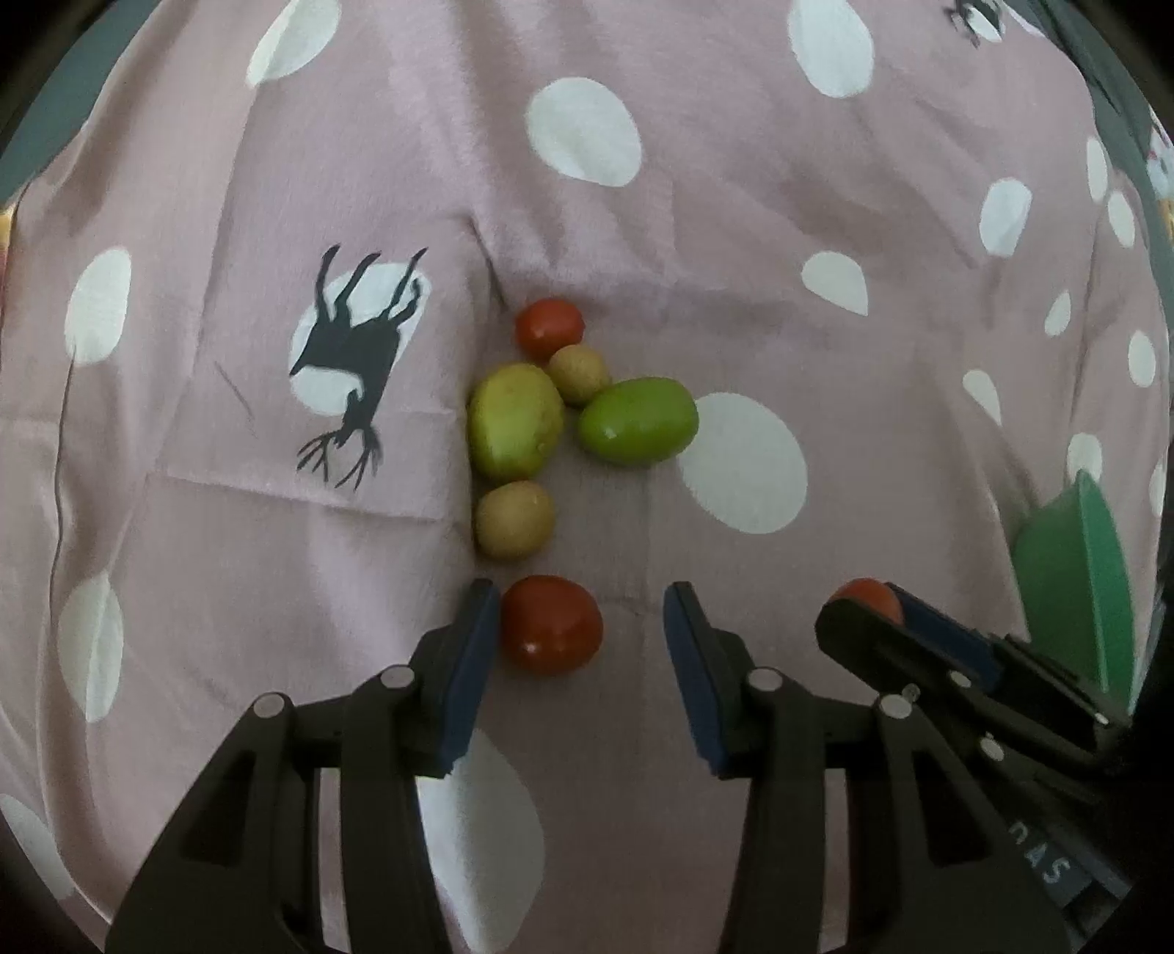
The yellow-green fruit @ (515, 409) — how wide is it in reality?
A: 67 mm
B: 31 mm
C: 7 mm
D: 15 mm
B
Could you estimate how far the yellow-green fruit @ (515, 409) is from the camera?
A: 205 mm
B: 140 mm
B
